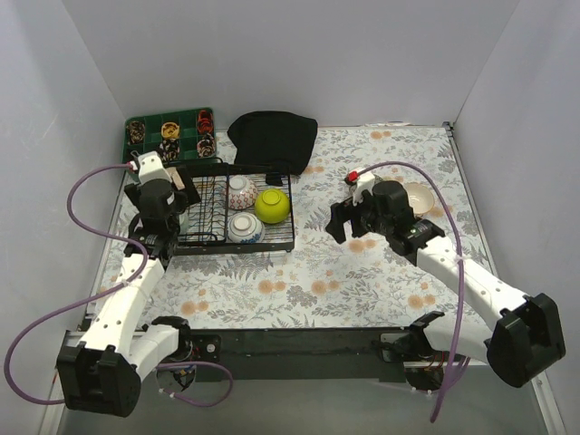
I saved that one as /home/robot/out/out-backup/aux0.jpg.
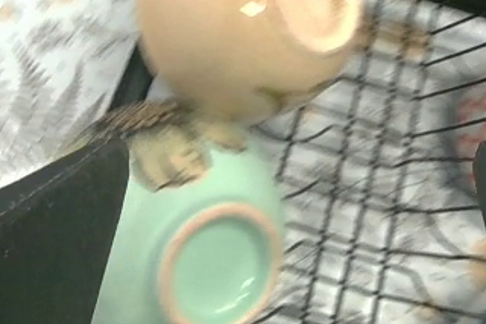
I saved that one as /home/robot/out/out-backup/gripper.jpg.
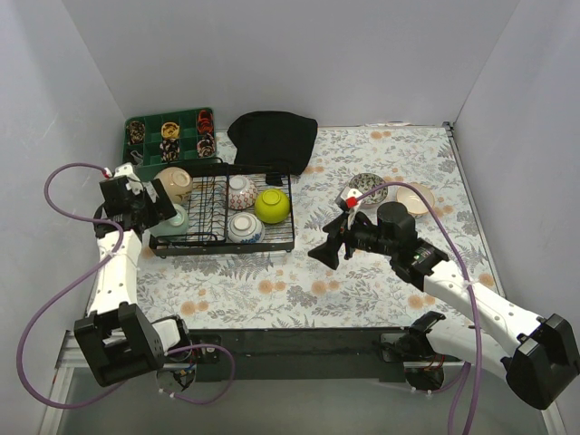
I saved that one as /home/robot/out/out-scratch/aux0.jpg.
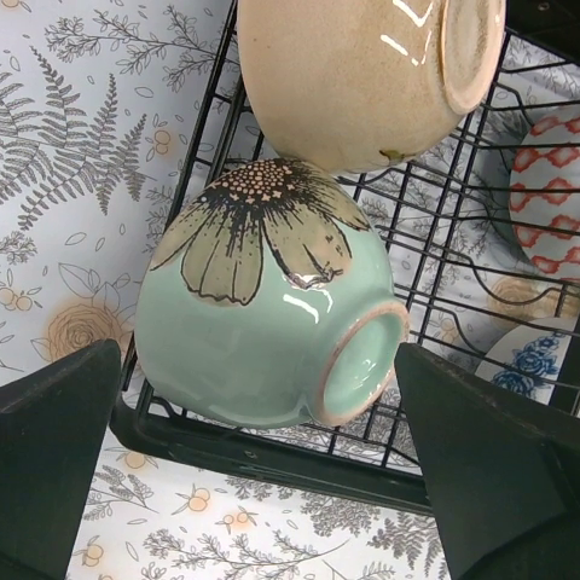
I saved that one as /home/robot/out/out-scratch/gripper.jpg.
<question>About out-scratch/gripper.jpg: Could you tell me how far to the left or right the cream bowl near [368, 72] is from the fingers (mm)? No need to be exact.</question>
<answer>36 millimeters to the right.</answer>
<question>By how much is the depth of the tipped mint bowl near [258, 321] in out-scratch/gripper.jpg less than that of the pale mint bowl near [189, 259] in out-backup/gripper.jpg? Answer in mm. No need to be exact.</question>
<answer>63 millimeters.</answer>
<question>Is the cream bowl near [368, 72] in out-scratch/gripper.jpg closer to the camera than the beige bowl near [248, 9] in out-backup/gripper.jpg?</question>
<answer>Yes.</answer>
